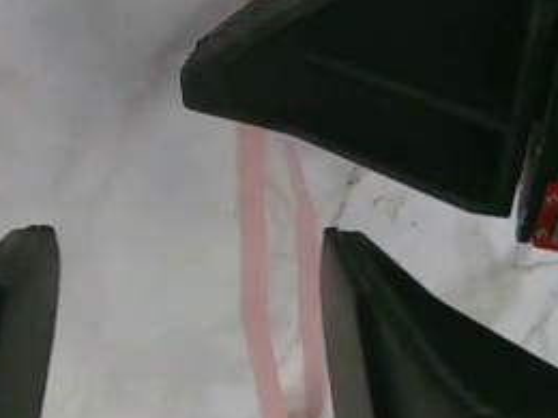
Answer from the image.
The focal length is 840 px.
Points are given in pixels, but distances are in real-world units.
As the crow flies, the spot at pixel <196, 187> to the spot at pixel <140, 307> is 4.0 centimetres.
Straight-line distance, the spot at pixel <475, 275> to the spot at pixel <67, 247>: 17.3 centimetres.
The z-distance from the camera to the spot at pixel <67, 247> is 23.7 centimetres.
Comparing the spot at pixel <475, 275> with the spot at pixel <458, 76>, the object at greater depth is the spot at pixel <475, 275>.
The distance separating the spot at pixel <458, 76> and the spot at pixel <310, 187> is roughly 12.3 centimetres.
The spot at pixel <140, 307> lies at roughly 25.5 centimetres from the camera.
